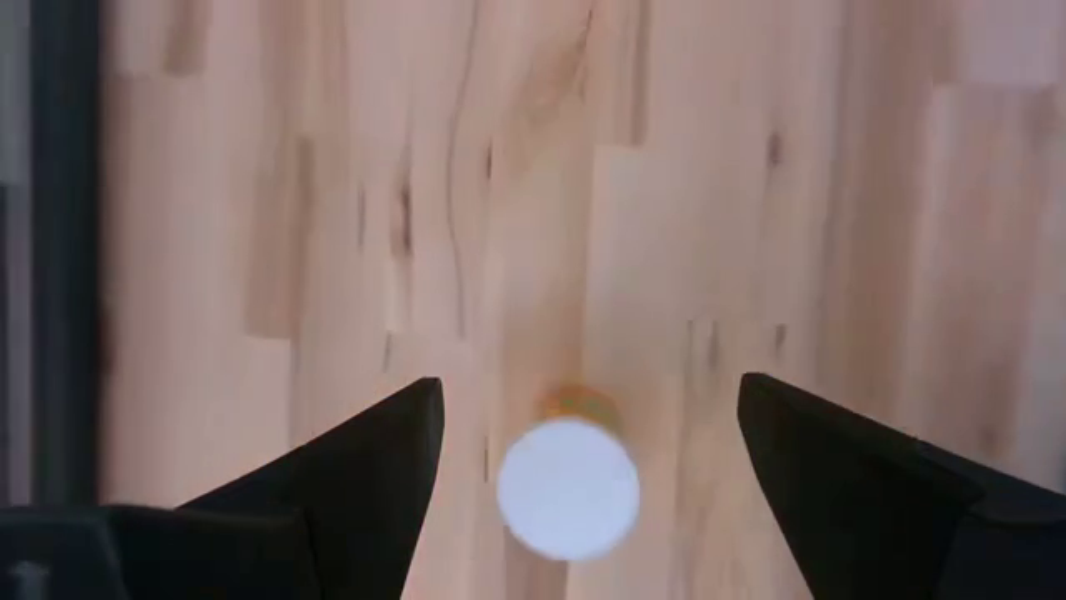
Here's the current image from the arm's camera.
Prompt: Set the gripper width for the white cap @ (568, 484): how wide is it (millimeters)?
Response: Roughly 43 millimeters.

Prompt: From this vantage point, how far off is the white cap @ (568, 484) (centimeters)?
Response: Roughly 16.6 centimeters.

